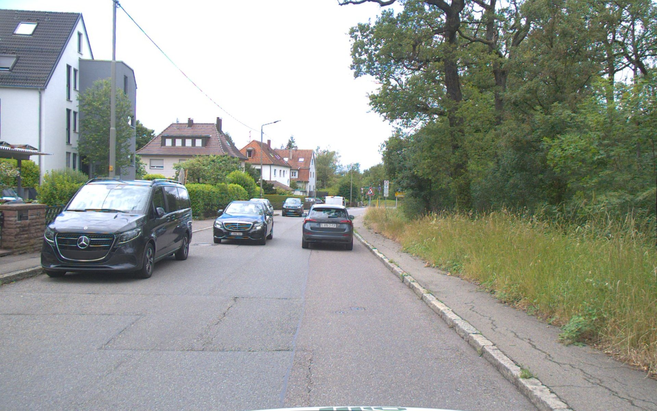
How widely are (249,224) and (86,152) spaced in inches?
918

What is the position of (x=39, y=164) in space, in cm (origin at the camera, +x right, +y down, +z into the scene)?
(-1856, -227, 3477)

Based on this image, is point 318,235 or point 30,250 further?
point 318,235

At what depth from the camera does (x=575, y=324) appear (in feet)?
21.4

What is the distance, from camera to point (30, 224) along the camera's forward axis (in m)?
13.1

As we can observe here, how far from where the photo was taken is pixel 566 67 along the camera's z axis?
58.8ft

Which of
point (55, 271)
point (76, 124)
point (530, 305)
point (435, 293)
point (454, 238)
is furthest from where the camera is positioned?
point (76, 124)

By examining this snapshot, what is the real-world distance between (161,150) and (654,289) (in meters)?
73.3

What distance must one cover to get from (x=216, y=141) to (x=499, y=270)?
67253 mm

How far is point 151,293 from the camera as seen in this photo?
9.05m

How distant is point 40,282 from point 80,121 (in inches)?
1228

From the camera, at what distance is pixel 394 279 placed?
1173 cm

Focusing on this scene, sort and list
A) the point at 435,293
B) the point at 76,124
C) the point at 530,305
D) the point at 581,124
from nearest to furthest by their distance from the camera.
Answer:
1. the point at 530,305
2. the point at 435,293
3. the point at 581,124
4. the point at 76,124

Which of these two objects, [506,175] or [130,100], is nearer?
[506,175]

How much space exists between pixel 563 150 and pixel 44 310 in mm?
12274

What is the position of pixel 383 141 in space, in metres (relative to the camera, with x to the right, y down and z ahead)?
(5.44, -6.25, 60.36)

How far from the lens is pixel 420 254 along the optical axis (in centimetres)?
1618

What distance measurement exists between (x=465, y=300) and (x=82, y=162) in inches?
1358

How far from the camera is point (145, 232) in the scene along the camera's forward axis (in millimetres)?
10474

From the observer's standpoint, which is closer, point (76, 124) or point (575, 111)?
point (575, 111)

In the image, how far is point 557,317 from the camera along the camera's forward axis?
7.23m

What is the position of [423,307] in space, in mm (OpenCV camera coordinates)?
(1375, 1544, 8509)

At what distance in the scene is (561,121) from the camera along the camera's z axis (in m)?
16.6
